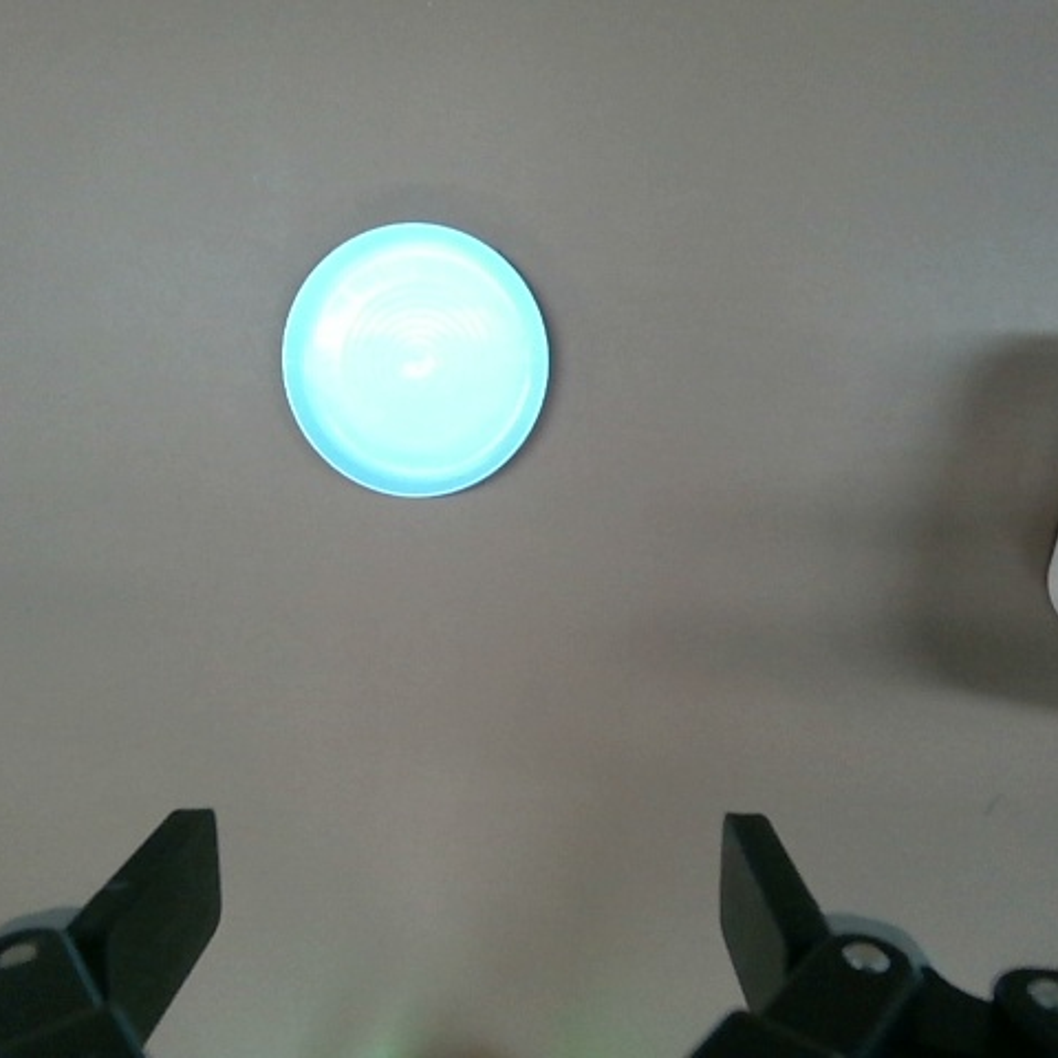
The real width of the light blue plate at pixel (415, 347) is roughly 19 centimetres.
